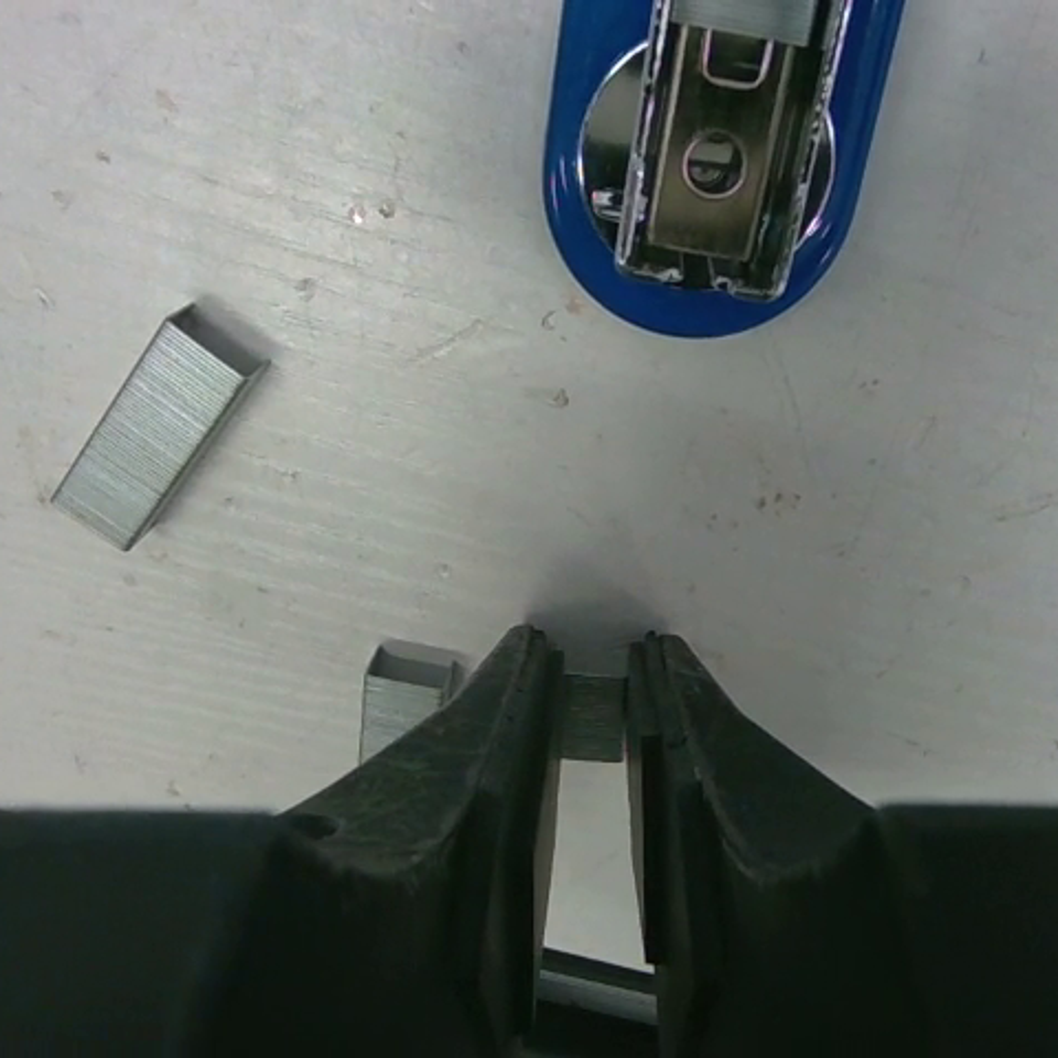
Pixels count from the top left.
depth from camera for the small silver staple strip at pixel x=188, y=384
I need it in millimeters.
126 mm
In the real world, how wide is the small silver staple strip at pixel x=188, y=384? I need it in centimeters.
1.3 cm
